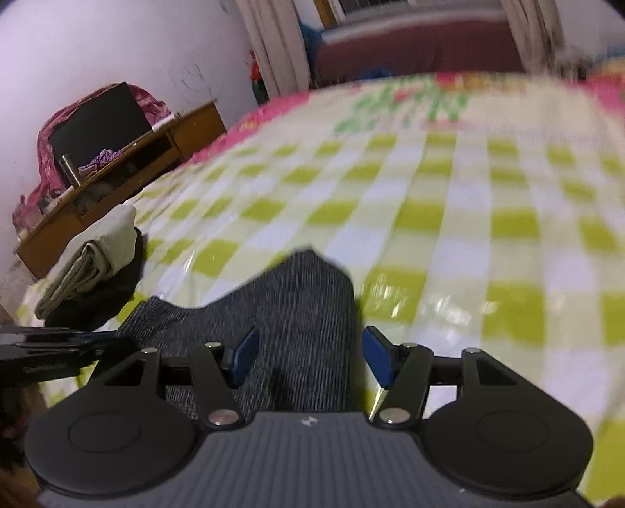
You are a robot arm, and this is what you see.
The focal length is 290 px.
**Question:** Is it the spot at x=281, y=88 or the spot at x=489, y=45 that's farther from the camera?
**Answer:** The spot at x=281, y=88.

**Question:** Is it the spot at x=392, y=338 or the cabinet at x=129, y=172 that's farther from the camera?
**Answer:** The cabinet at x=129, y=172.

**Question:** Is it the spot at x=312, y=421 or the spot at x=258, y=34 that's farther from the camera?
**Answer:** The spot at x=258, y=34.

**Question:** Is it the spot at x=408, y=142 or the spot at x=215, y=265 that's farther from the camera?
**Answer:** The spot at x=408, y=142.

